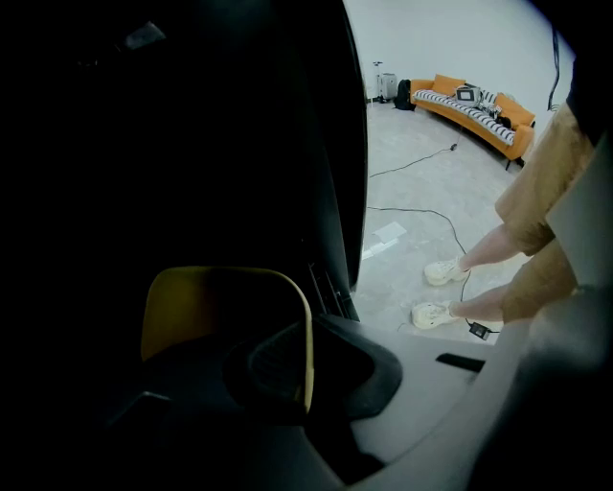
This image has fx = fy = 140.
Input: What's the camera's distance to the spot at pixel column 405, row 307 in cm?
Output: 66.7 centimetres
Input: Looking at this photo, what's the depth of the spot at pixel column 414, row 313 in cm?
Output: 63.8 centimetres
Input: The spot at pixel column 414, row 313 to the spot at pixel column 405, row 307, how far in cm?
Output: 6.0 centimetres
